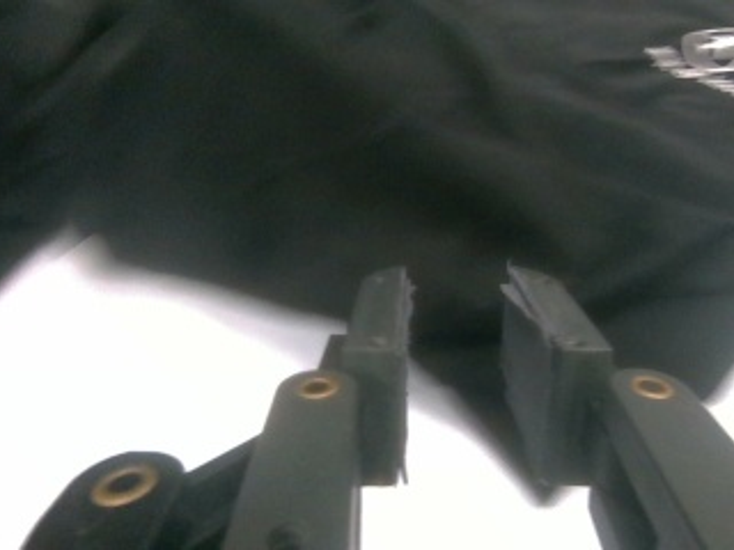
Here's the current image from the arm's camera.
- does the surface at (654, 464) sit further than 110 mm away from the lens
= no
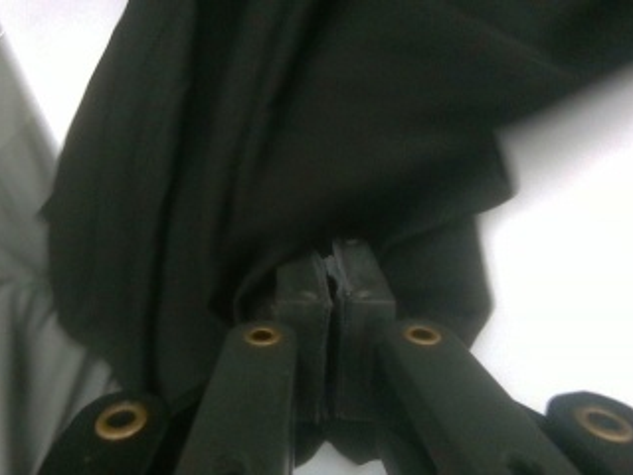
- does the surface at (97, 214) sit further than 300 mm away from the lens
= no
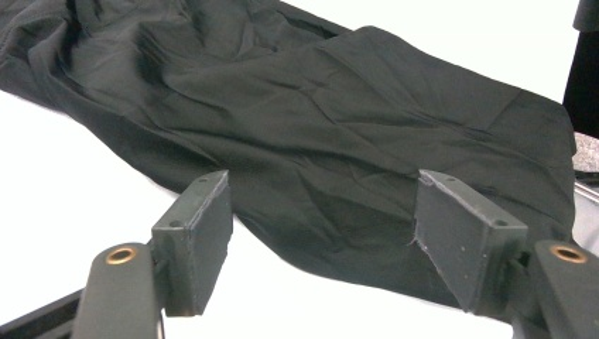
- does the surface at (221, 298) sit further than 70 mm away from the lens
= yes
